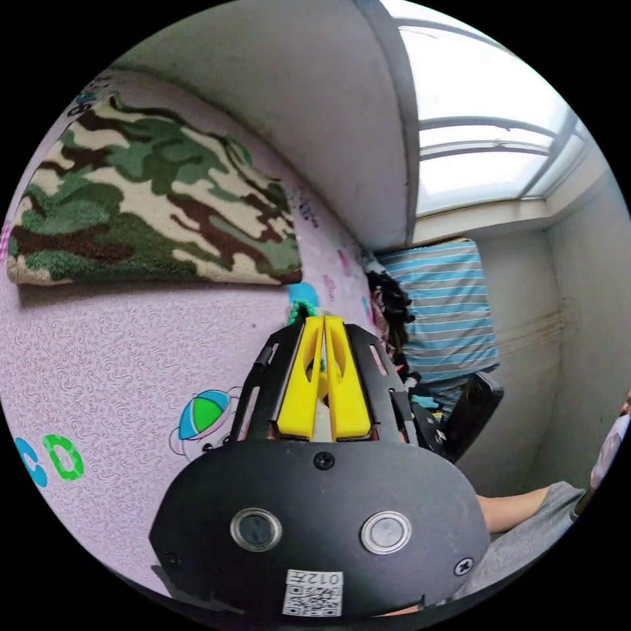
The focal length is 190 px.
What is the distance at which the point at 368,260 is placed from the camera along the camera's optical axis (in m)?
1.343

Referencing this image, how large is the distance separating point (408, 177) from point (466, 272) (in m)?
1.112

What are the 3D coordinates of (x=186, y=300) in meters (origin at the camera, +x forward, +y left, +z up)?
(0.183, 0.155, 0.022)

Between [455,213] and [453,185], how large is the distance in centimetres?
35.4

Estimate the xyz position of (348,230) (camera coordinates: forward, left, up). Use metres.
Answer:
(1.099, -0.185, 0.573)

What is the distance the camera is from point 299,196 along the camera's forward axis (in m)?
0.530

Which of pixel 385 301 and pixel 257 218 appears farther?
pixel 385 301

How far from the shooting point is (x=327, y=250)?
2.130 ft

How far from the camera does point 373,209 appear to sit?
2.943 feet

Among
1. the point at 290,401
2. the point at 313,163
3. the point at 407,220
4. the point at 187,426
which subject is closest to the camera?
the point at 290,401

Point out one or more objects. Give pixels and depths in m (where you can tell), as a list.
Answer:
- sheet (131, 368)
- blue striped pillow (447, 315): 1.351 m
- folded camouflage fleece (151, 197)

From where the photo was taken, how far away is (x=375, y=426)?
6.2cm

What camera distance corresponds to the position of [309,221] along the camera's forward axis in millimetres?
560

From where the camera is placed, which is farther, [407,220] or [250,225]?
[407,220]

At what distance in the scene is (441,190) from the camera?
111.2 cm

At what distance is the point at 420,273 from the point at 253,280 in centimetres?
155.6

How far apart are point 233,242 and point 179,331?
0.137 metres

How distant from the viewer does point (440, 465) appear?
42mm
